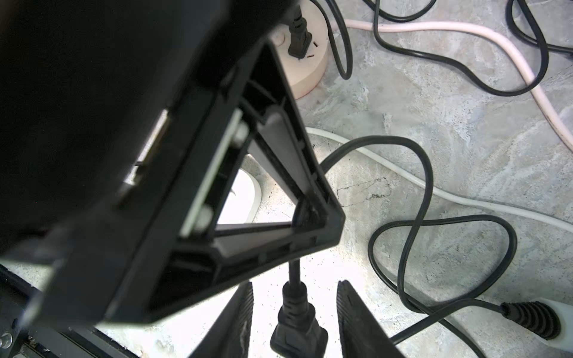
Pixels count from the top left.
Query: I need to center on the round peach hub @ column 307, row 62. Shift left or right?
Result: right
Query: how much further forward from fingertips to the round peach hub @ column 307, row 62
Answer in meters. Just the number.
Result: 0.175
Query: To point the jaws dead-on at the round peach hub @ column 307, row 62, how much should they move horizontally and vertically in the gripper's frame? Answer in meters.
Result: right 0.015, then up 0.094
